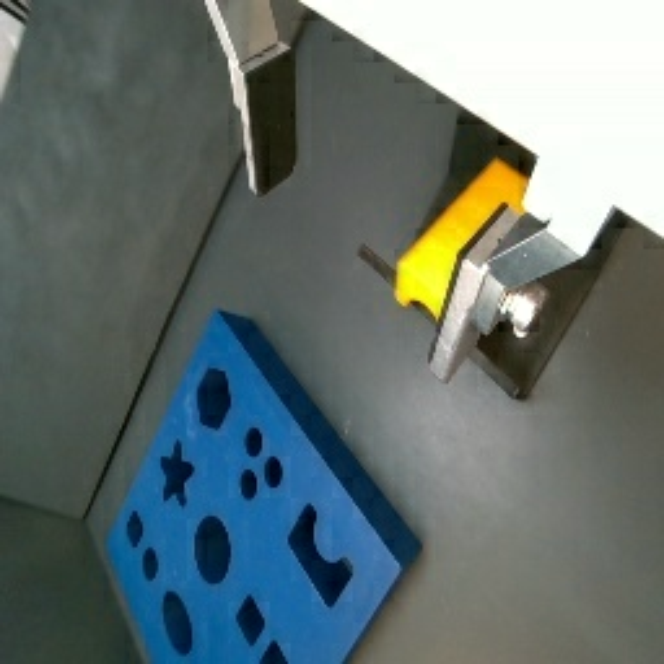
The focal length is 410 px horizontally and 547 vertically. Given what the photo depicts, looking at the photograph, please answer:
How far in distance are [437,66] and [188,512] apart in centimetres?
35.9

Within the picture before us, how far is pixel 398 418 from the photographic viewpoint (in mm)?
329

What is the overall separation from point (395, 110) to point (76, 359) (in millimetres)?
398

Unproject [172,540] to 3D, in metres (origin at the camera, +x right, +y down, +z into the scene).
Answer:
(-0.140, 0.143, 0.372)

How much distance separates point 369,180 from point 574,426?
8.52 inches

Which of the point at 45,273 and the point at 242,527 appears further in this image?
the point at 45,273

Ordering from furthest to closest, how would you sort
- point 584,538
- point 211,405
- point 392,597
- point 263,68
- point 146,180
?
point 146,180 → point 211,405 → point 392,597 → point 584,538 → point 263,68

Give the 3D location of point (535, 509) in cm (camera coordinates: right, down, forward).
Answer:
(14.4, 9.0, 27.5)

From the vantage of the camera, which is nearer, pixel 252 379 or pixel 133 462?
pixel 252 379

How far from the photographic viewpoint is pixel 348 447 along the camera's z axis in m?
0.35

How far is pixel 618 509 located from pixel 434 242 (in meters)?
0.17

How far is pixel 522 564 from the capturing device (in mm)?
276

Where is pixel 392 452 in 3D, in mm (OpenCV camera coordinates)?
(55, 71, 328)

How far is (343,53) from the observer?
38.8 cm

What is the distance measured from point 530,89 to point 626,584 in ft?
0.91

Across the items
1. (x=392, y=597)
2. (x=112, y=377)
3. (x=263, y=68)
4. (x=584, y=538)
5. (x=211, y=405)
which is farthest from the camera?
(x=112, y=377)

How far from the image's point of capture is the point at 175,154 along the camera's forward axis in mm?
420

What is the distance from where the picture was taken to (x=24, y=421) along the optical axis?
0.47 m

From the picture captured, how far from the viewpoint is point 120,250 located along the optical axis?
0.44 meters

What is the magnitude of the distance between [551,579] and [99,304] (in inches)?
18.21

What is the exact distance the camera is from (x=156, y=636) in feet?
1.22

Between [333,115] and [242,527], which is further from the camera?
[333,115]

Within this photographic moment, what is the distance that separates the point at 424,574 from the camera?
0.31 meters
